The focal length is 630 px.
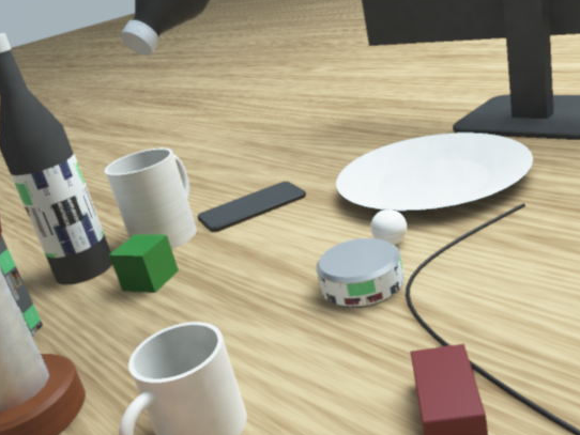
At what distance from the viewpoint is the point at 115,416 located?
1.780 ft

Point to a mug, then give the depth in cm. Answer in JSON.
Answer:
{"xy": [186, 401], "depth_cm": 45.2}

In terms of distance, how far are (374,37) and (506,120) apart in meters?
0.29

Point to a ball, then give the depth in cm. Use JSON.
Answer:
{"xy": [388, 227], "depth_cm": 68.5}

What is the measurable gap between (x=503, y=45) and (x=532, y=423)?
3.919ft

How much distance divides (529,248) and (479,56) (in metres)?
0.88

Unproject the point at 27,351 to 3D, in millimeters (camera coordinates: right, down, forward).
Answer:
(-218, 111, 529)

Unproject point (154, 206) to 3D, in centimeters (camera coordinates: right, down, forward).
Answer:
(-17.0, -1.3, 80.2)

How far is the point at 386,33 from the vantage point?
42.84 inches

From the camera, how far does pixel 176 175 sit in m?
0.82

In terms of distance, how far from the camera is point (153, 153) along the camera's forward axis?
0.86m

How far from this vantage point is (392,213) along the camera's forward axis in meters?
0.69

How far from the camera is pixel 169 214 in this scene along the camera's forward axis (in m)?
0.81

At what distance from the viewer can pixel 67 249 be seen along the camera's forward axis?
777 mm

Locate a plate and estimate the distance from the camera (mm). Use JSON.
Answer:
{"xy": [435, 171], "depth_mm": 862}

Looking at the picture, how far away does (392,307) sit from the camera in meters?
0.60

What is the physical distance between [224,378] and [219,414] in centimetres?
2.6
